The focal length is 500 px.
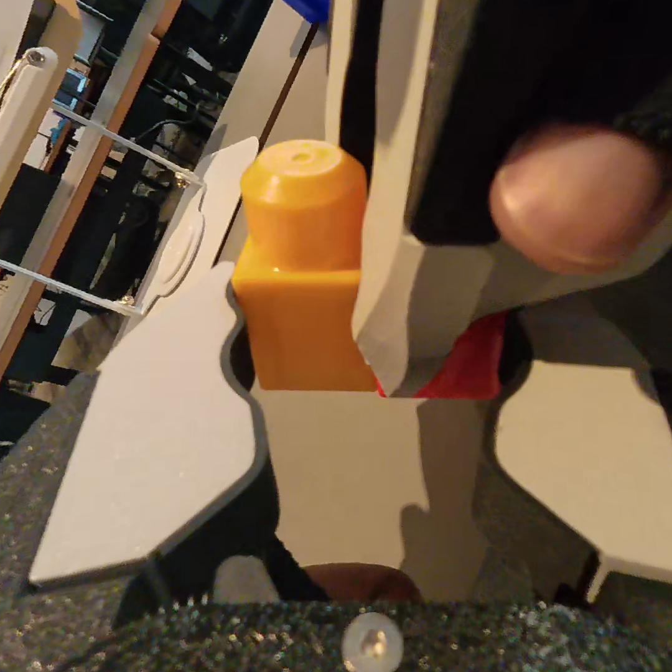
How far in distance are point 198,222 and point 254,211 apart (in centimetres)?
37.9

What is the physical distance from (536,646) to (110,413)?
0.222 feet

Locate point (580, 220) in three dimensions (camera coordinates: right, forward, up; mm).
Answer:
(30, 57, 14)

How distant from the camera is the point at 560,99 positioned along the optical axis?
5.6 centimetres

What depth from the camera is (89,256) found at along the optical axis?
1.63m

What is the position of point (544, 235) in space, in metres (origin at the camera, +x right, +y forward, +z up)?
(0.026, 0.059, 0.013)

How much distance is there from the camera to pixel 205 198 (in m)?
0.48

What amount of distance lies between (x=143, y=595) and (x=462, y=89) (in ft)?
0.23

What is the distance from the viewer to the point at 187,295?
111 millimetres

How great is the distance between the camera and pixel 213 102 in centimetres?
332.1

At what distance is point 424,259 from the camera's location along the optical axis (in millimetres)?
73

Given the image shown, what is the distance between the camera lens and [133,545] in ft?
0.21

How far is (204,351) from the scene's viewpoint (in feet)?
0.31

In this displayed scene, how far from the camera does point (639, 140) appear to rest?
5.5 centimetres

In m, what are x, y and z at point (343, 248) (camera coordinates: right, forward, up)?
(0.002, 0.107, 0.020)
